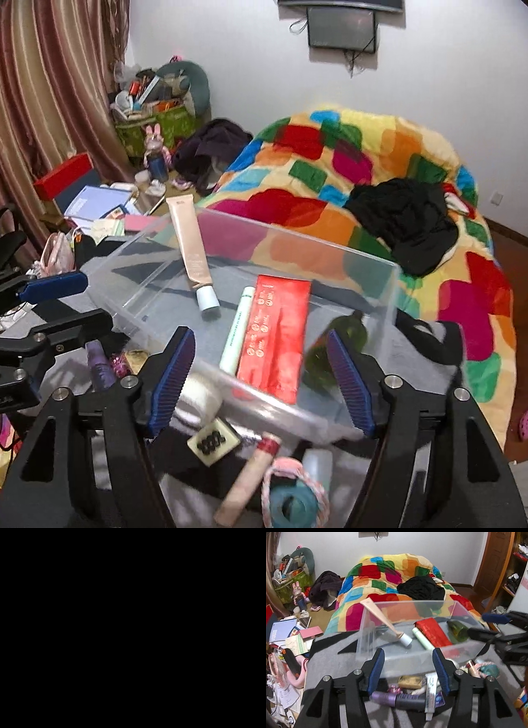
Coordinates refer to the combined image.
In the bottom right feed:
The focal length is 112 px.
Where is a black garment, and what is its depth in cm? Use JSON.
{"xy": [421, 586], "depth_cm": 69.5}
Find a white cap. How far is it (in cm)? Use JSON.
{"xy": [406, 640], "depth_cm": 23.9}
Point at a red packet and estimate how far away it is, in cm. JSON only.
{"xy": [432, 632], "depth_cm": 26.8}
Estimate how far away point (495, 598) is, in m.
1.15
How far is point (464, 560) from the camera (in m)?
1.76
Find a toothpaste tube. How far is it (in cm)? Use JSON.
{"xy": [431, 690], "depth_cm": 15.3}
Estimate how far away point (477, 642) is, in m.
0.18
